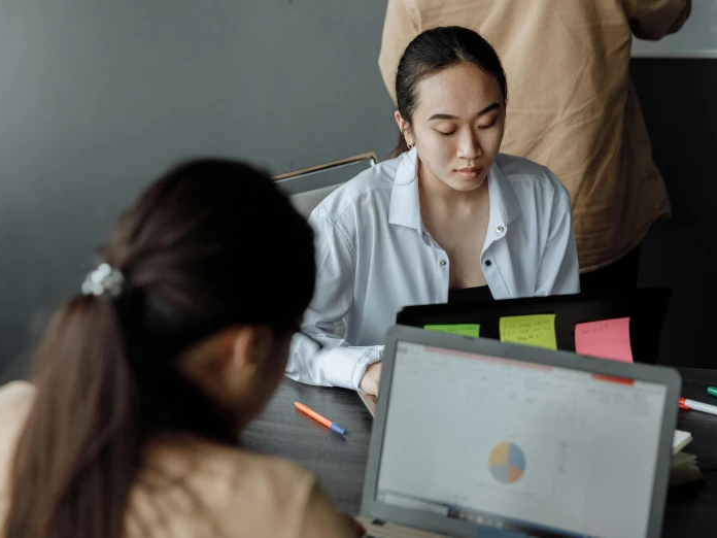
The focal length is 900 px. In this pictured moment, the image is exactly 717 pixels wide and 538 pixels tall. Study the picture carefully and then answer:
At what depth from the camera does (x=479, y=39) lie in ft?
5.53

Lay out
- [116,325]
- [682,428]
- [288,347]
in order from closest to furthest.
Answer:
[116,325]
[288,347]
[682,428]

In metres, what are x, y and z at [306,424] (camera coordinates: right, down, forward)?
(-0.08, 0.23, 1.36)

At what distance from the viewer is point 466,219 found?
1759 mm

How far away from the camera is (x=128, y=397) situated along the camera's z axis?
0.74 m

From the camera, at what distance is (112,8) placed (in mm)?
2548

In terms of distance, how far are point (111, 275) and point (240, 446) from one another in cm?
20

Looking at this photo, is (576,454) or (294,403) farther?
(294,403)

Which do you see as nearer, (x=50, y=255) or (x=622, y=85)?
(x=622, y=85)

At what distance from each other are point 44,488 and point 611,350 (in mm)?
813

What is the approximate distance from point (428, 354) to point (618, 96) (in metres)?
1.35

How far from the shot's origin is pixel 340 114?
2636 millimetres

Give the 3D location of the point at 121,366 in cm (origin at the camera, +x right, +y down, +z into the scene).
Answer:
(-20, 8, 74)

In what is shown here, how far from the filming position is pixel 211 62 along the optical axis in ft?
8.55

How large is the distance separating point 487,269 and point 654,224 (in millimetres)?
1218

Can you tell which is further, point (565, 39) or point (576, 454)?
point (565, 39)

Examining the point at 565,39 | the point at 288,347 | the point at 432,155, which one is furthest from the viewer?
the point at 565,39

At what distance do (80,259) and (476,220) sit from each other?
1.41 metres

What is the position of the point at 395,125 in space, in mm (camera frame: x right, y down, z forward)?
(106, -417, 2609)

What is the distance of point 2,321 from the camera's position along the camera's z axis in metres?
2.68

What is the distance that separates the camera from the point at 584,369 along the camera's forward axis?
0.94m

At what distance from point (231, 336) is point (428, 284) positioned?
92 centimetres

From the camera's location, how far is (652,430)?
0.93 metres
